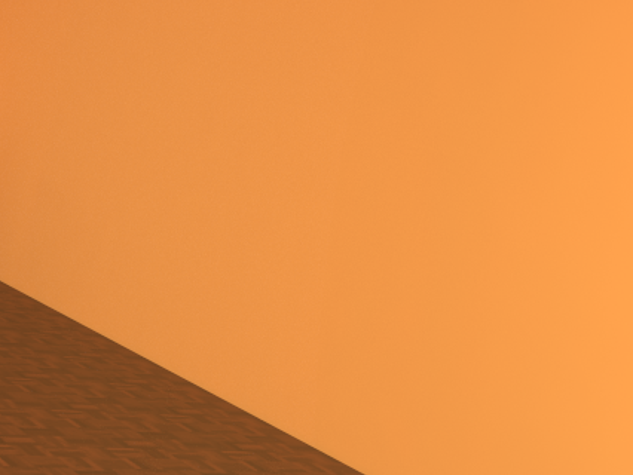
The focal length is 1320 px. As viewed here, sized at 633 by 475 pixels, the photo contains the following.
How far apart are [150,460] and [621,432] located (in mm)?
1378

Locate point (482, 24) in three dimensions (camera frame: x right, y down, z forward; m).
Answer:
(0.51, -0.66, 4.13)

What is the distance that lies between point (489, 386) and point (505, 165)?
654 mm

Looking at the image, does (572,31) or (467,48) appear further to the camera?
(467,48)

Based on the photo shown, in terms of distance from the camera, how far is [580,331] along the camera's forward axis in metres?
3.70

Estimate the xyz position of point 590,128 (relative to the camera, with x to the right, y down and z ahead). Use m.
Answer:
(0.76, -0.31, 3.73)

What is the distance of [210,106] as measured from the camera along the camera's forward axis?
17.7 feet

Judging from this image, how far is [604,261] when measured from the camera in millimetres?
3653

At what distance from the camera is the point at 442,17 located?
169 inches

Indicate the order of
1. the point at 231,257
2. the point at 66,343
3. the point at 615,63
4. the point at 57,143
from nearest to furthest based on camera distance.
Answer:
the point at 615,63
the point at 231,257
the point at 66,343
the point at 57,143

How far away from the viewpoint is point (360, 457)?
4.40 m

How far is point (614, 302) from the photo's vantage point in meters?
3.61

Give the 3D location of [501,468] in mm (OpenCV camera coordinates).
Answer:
(523, 657, 3885)

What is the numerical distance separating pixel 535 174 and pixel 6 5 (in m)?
4.37

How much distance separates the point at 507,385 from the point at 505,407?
6cm

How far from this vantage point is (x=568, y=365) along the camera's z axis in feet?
12.2

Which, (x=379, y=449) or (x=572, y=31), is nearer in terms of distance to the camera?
(x=572, y=31)

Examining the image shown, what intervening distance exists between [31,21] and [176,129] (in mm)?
1844

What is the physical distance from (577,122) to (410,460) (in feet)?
3.90

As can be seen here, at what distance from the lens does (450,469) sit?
4051 millimetres

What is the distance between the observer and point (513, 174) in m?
3.96

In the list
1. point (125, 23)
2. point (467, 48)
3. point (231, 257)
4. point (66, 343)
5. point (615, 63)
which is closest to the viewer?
point (615, 63)

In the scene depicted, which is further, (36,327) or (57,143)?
(57,143)
